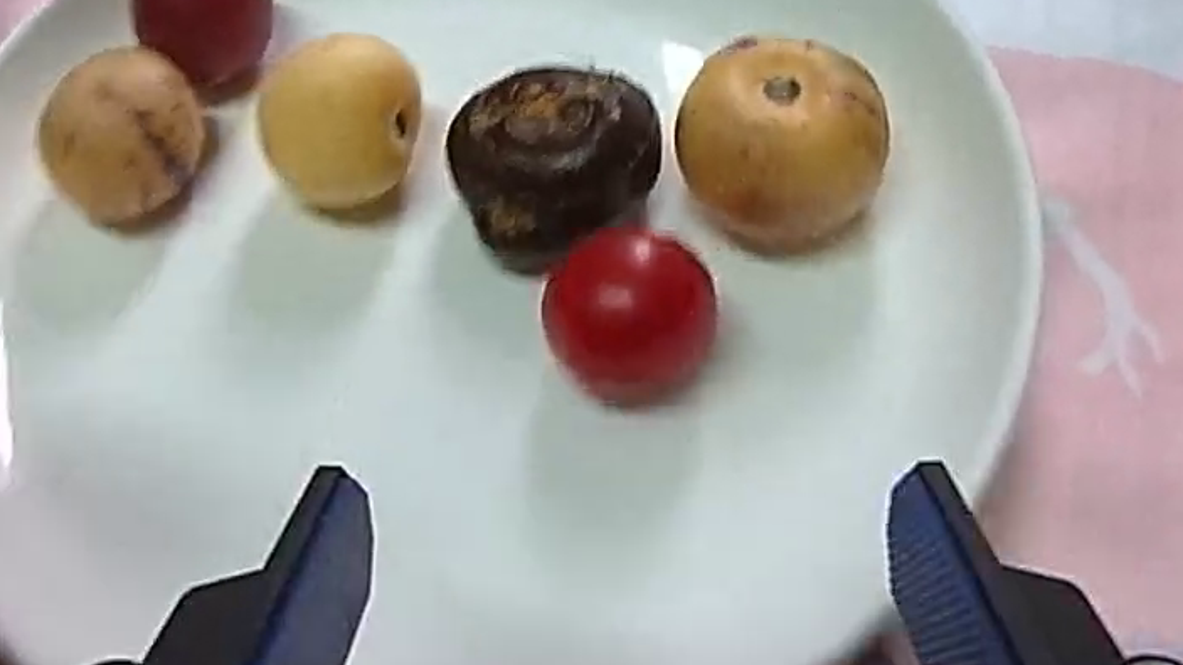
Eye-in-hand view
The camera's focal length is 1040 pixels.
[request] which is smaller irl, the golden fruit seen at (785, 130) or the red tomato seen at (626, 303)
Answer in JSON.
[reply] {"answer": "red tomato"}
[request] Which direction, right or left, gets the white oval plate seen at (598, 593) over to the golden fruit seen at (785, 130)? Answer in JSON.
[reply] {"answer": "right"}
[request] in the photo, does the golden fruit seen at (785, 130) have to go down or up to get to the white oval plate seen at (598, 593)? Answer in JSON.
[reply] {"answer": "down"}
